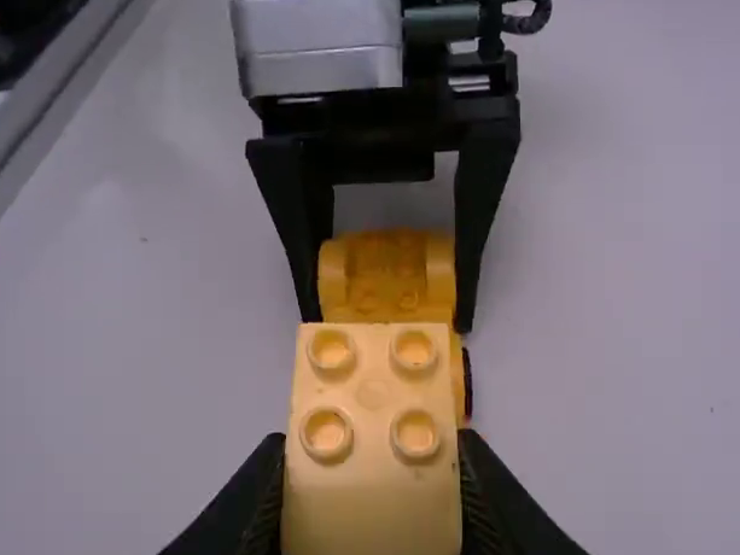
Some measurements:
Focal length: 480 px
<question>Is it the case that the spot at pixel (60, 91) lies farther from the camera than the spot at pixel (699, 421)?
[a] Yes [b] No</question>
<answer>a</answer>
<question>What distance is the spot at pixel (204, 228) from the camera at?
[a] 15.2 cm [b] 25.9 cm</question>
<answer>b</answer>
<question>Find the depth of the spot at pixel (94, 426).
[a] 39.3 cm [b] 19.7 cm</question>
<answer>b</answer>
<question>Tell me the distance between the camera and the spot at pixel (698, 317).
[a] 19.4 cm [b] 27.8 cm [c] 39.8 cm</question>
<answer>a</answer>
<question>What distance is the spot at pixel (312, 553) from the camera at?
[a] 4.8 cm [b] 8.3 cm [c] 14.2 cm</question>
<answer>b</answer>
